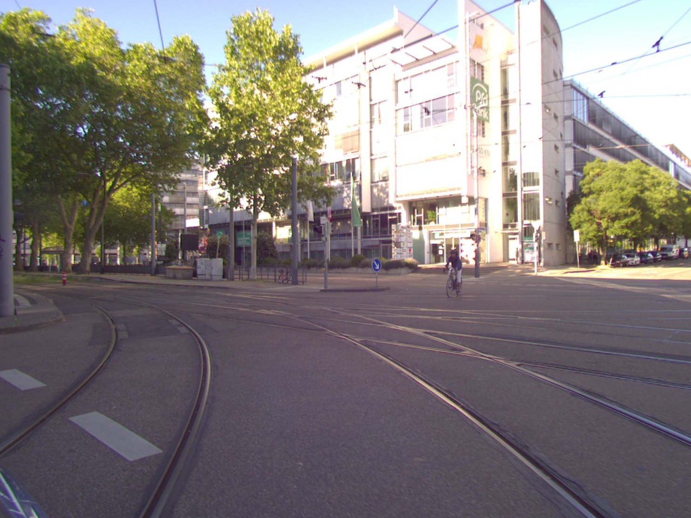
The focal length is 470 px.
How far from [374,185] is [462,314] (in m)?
42.6

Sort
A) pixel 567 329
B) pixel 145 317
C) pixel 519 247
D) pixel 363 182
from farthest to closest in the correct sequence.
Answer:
1. pixel 363 182
2. pixel 519 247
3. pixel 145 317
4. pixel 567 329

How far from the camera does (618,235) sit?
43.4 meters

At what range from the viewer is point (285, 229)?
66.2 metres

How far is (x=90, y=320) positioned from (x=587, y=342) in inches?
525

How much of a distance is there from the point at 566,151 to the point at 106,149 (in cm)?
4709

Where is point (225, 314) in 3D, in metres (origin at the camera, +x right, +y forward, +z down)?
(-3.87, 15.37, 1.73)

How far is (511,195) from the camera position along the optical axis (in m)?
47.7

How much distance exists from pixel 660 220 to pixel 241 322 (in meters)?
45.0

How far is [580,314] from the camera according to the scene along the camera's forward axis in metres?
13.2

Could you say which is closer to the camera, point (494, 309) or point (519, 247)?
point (494, 309)

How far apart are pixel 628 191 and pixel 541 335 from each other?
40124mm

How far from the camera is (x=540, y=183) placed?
4256cm

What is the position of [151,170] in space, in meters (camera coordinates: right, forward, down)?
(-16.78, 41.32, -7.46)

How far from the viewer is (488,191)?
45.9 metres

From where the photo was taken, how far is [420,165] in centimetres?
4696

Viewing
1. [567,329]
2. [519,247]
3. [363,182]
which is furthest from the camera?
[363,182]

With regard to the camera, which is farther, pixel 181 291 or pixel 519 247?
pixel 519 247

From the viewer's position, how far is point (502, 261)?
47584 mm

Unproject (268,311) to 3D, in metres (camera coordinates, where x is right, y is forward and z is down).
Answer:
(-2.56, 15.93, 1.72)

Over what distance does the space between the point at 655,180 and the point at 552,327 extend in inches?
2127

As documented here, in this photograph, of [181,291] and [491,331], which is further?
[181,291]

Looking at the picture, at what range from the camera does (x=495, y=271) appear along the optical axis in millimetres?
45725
